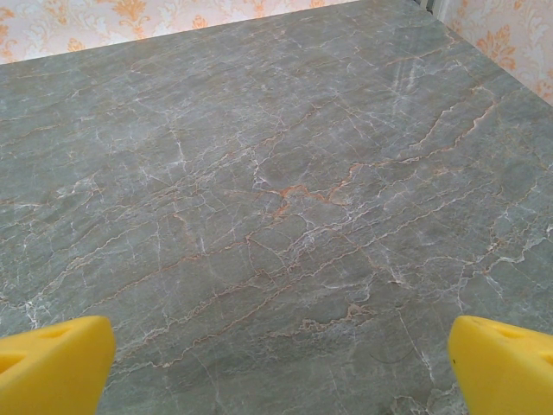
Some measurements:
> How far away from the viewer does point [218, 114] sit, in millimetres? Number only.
268
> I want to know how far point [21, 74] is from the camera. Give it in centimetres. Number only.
33.4
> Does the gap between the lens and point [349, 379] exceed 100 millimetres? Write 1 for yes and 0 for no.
1
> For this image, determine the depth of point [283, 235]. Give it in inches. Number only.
7.5
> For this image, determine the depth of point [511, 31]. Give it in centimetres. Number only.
32.2
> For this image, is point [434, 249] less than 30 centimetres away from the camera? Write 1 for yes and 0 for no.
1
